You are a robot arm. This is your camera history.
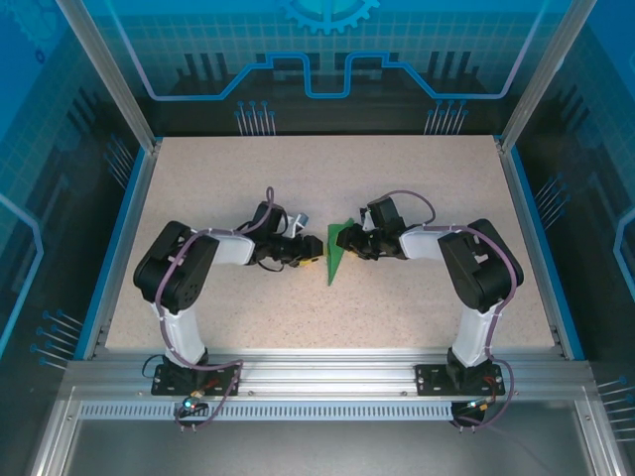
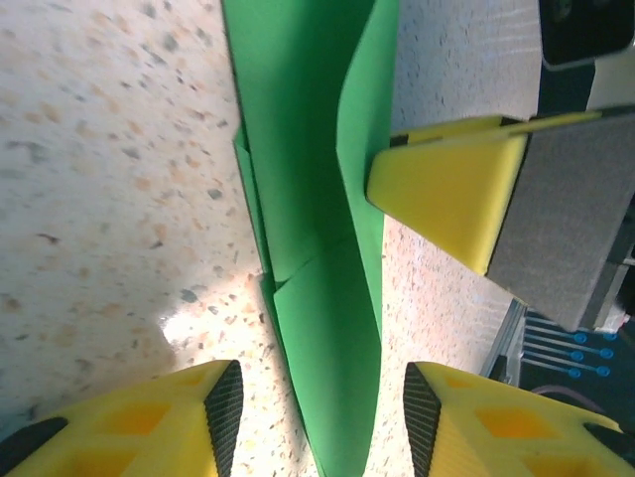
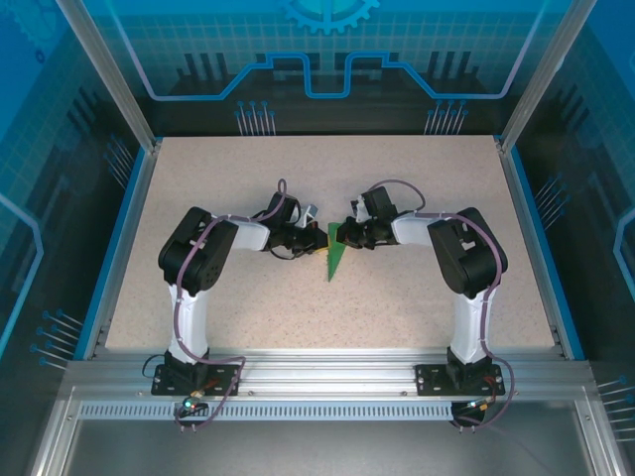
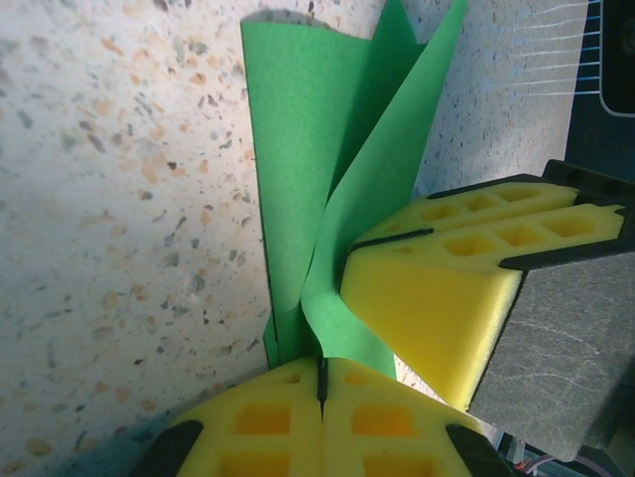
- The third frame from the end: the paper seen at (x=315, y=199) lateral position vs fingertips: left: 3 mm
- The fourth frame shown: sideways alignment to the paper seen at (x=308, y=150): left: 3 mm
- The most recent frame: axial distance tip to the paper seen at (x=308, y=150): 15 mm
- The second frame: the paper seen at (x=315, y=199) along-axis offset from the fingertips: 52 mm
